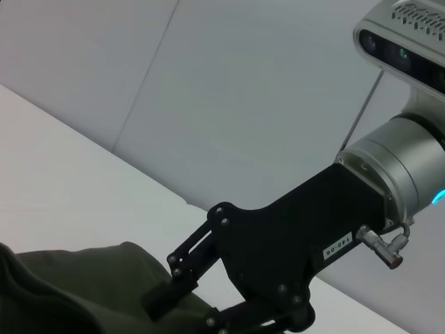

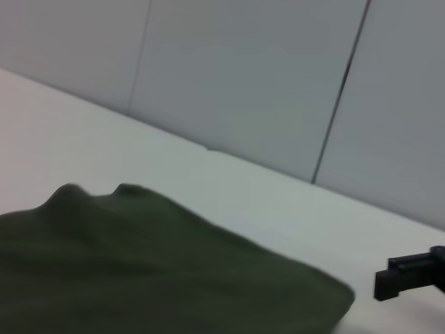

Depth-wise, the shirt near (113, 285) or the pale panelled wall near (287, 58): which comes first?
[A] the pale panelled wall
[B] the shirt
B

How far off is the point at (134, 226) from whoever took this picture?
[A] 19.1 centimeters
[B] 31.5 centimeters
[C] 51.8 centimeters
C

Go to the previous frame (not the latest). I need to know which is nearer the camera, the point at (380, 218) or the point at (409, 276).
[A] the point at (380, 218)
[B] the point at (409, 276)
A

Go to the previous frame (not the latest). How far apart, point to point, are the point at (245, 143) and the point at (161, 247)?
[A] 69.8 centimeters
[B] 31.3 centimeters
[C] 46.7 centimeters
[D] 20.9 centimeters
B

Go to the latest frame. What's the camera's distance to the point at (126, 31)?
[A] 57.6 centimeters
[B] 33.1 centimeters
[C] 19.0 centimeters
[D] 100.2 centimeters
D

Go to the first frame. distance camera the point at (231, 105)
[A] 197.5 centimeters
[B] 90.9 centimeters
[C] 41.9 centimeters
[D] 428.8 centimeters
B

